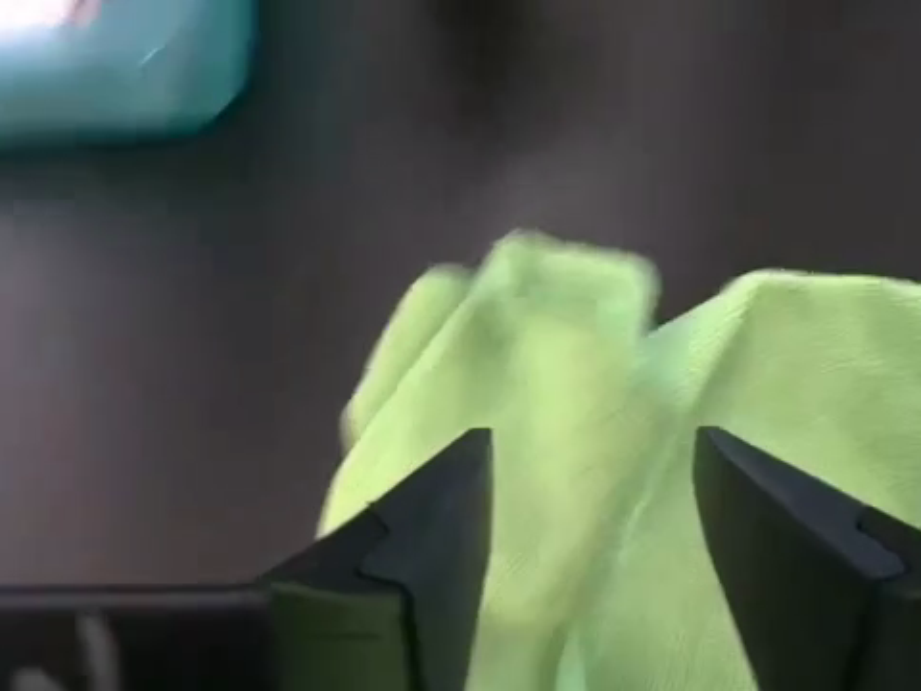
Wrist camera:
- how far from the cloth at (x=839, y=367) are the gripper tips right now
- Approx. 0.131 m.
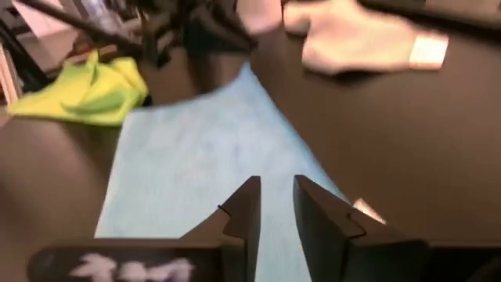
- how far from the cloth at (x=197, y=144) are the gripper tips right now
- Approx. 0.189 m.
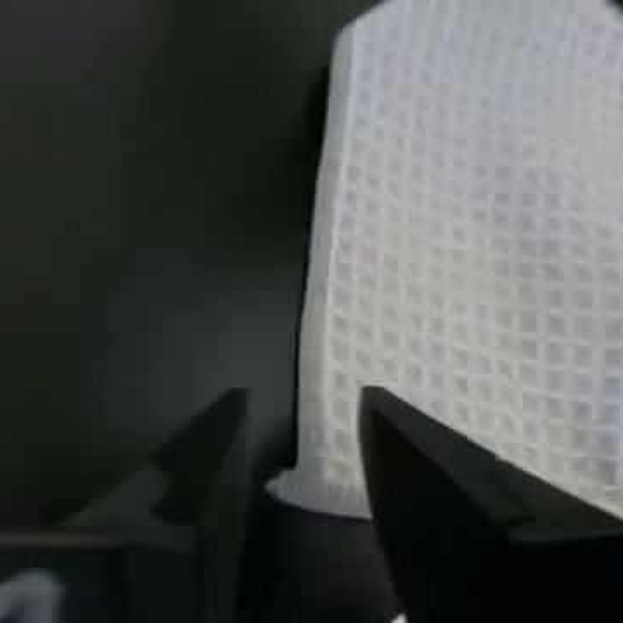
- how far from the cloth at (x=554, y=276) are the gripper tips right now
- Approx. 0.093 m.
